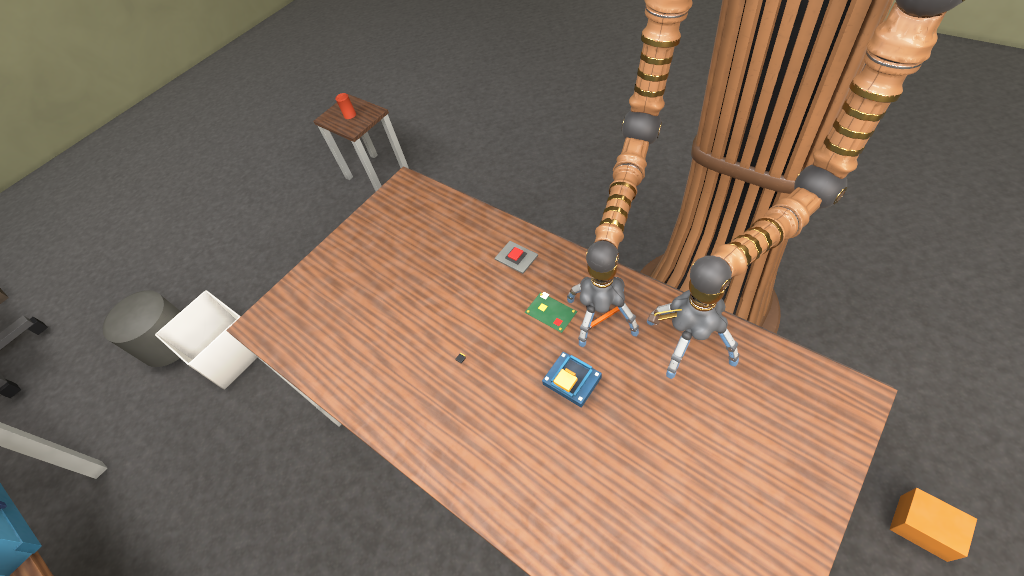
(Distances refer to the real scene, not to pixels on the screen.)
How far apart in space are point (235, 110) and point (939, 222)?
4.549 meters

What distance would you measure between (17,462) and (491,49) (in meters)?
3.751

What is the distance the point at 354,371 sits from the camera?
5.264 ft

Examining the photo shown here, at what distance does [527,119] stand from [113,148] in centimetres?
312.1

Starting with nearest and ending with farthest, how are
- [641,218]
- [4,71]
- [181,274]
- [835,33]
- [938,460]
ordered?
[835,33], [938,460], [641,218], [181,274], [4,71]

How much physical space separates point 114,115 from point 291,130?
1648 millimetres

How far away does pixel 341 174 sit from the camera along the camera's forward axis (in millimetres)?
3380

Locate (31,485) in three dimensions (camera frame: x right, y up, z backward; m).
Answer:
(-2.227, -0.915, -2.421)

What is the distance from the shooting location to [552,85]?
361.2 cm

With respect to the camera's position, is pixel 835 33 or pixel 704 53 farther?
pixel 704 53

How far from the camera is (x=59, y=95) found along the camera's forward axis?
12.521ft

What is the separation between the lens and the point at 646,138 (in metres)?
1.426

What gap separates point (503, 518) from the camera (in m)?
1.305

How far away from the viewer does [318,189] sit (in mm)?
3328

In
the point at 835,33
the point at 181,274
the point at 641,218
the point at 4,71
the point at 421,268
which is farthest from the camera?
the point at 4,71

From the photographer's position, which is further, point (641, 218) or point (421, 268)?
point (641, 218)

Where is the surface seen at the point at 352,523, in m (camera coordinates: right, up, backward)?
(-0.650, -0.959, -2.127)

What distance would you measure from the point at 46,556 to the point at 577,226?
9.316 ft

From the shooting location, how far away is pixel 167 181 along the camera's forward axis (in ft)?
11.778

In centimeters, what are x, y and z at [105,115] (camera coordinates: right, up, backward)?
(-318.6, 135.2, -409.4)

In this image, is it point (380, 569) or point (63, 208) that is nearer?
point (380, 569)

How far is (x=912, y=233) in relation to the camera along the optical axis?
8.346ft

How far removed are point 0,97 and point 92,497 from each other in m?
3.018
